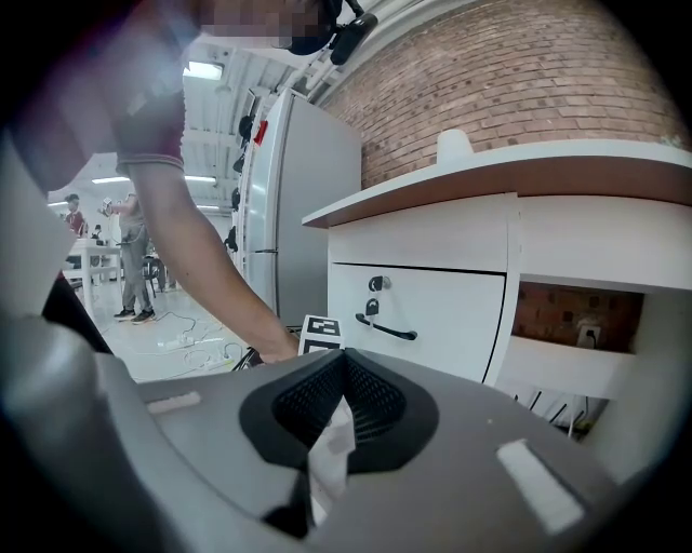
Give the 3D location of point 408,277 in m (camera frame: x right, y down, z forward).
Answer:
(0.088, 0.006, 0.223)

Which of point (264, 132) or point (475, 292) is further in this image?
point (264, 132)

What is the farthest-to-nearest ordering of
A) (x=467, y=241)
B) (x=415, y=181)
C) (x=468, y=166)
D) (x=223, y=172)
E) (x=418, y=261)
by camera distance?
1. (x=223, y=172)
2. (x=418, y=261)
3. (x=467, y=241)
4. (x=415, y=181)
5. (x=468, y=166)

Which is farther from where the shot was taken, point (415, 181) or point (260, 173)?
point (260, 173)

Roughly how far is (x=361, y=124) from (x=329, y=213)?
1.27m

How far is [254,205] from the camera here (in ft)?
2.55

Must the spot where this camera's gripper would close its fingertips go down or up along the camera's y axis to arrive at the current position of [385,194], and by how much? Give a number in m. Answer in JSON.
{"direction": "up", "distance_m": 0.141}

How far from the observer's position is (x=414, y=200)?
0.597 ft

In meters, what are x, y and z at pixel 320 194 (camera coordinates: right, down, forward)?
(-0.126, -0.385, 0.765)

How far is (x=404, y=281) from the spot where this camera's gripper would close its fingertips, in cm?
15.7

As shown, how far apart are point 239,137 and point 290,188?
288.1 centimetres

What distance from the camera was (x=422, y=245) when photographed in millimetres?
204

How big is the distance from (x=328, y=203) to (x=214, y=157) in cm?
425.4

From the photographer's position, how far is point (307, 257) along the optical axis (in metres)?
0.75

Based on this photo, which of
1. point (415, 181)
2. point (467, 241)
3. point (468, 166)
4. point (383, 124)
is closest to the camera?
point (468, 166)

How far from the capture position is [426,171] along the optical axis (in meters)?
0.13

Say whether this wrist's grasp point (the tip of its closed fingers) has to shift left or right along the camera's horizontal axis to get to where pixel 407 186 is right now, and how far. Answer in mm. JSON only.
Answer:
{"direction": "right", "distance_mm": 68}

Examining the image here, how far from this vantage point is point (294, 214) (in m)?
0.69

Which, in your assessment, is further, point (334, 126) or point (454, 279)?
point (334, 126)

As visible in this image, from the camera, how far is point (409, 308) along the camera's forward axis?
8.80 inches

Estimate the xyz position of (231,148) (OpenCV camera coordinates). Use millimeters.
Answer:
(-2424, -2644, 2576)

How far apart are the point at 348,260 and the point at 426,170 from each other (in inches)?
8.61

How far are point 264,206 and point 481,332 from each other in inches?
30.08

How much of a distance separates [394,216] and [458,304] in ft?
0.49

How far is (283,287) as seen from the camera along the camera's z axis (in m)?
0.69

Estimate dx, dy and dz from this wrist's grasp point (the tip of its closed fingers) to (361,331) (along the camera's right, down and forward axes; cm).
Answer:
(3.7, 6.0, 19.9)

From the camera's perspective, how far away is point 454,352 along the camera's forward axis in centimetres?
17.2
